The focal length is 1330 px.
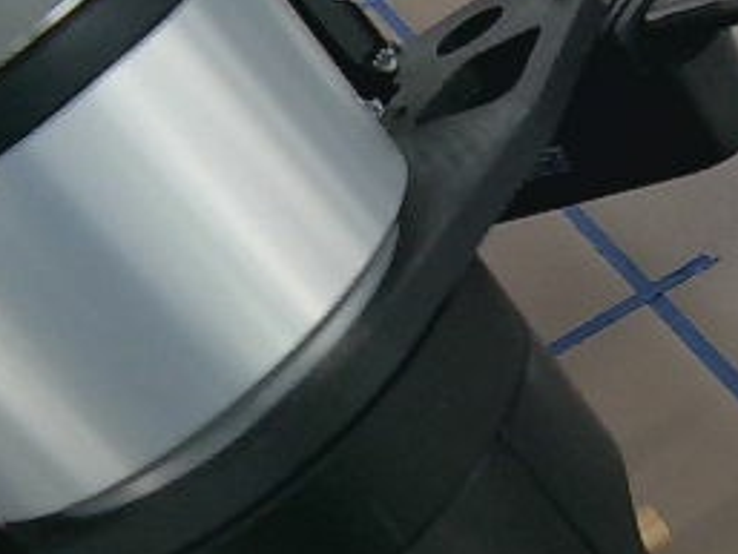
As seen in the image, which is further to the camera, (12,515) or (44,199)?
(12,515)

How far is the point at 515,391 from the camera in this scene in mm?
190

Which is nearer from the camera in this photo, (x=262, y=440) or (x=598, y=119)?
(x=262, y=440)

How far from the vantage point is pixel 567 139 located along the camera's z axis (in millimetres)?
245

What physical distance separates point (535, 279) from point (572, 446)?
21.20 inches

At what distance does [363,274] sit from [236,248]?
1.8cm

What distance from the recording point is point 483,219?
180 mm

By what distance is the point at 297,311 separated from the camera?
0.167m

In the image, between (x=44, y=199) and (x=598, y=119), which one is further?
(x=598, y=119)

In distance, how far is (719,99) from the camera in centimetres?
22.7

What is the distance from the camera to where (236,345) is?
6.50 inches

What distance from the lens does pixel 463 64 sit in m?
0.218

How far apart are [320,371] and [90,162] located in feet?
0.124

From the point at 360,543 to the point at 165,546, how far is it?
0.081 ft

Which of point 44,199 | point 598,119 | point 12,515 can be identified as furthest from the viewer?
point 598,119

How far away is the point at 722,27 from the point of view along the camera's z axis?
8.45 inches

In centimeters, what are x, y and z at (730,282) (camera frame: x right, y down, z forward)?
(18.9, 0.3, 67.8)

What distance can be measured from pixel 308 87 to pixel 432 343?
0.123ft

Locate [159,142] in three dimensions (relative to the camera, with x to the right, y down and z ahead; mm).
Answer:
(-24, -16, 158)

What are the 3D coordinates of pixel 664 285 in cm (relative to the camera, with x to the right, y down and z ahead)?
(15.7, 0.5, 69.4)

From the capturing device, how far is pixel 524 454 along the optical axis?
0.622 ft

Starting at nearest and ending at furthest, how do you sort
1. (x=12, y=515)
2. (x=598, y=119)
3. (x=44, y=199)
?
1. (x=44, y=199)
2. (x=12, y=515)
3. (x=598, y=119)
